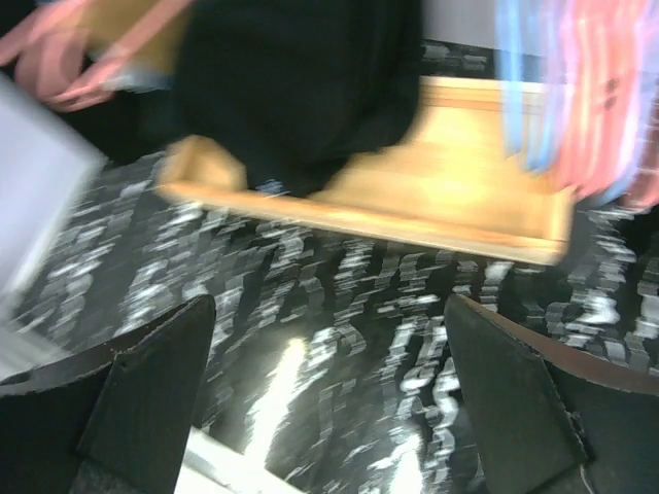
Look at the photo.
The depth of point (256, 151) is 36 cm.
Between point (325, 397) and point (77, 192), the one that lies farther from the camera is point (77, 192).
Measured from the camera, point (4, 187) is 69 cm away.
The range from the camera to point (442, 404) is 49 cm.
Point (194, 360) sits 13 cm from the camera.
